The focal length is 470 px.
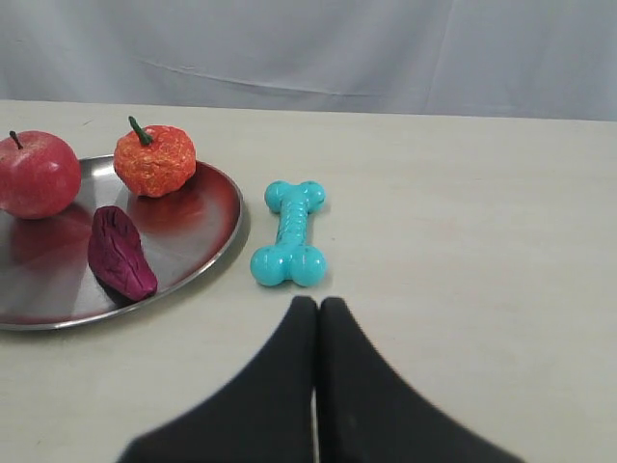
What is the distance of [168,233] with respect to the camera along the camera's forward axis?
0.44m

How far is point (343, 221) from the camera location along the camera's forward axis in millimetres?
462

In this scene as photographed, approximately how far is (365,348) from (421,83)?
3.401 feet

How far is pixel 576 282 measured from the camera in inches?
15.31

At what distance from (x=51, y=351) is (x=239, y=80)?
85.1cm

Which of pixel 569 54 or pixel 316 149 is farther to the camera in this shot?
pixel 569 54

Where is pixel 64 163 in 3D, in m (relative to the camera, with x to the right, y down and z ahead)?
(-0.224, -0.045, 0.441)

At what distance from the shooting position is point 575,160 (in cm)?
56.1

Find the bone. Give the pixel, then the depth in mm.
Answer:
(288, 233), 404 mm

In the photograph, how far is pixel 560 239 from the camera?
435mm

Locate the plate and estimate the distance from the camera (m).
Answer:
(38, 290), 0.378 m

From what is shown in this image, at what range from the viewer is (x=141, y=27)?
1.03 m

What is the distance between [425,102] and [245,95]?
0.41 m

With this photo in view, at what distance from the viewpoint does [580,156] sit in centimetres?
56.8

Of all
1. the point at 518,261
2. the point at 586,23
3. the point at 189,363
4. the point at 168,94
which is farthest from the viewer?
the point at 168,94

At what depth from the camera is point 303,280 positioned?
14.76 inches

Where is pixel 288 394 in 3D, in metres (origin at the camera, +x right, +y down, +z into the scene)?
(-0.003, 0.028, 0.072)

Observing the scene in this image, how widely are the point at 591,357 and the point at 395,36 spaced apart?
822 millimetres

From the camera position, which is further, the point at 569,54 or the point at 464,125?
the point at 569,54
